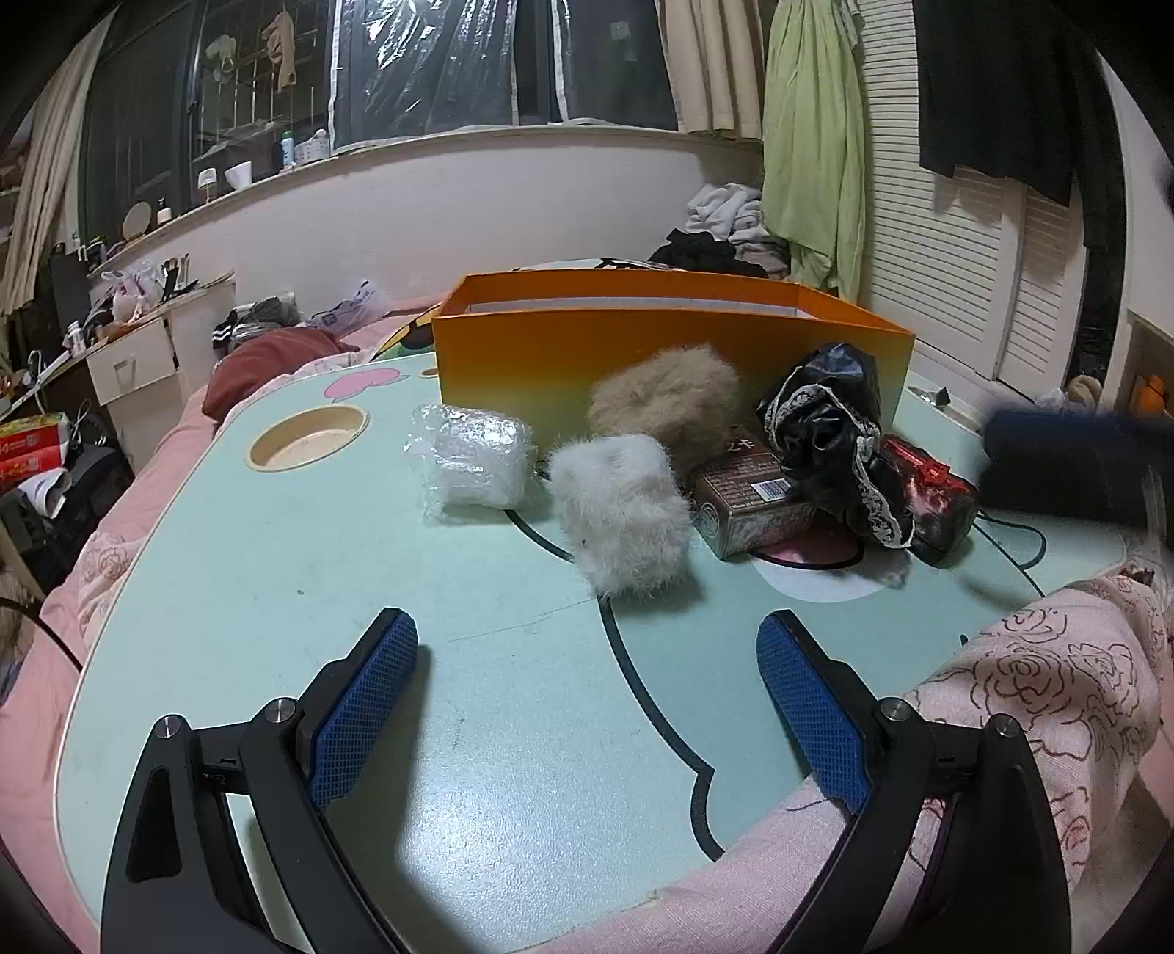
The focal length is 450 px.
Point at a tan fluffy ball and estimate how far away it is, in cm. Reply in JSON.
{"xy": [665, 401], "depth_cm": 14.6}
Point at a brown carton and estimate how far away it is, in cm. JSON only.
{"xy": [749, 500], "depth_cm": 14.1}
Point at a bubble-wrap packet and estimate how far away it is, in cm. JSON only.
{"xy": [470, 467], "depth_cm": 15.9}
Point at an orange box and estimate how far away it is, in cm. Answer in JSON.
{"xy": [661, 353], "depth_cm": 16.6}
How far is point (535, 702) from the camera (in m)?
0.104
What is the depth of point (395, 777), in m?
0.083
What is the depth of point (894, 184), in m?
0.746
